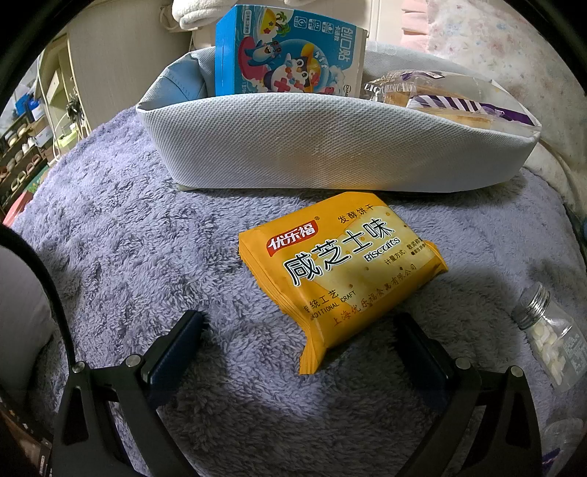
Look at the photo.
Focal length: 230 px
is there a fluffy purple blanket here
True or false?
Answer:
True.
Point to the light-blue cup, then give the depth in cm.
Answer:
I'd need a view that shows the light-blue cup, and this one doesn't.
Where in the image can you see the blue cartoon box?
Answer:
290,55
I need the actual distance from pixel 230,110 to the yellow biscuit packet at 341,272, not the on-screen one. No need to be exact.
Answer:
Around 9 centimetres, point to point.
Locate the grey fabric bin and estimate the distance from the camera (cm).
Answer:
312,147, 10 centimetres
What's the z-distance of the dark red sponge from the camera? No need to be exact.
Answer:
I don't see a dark red sponge.
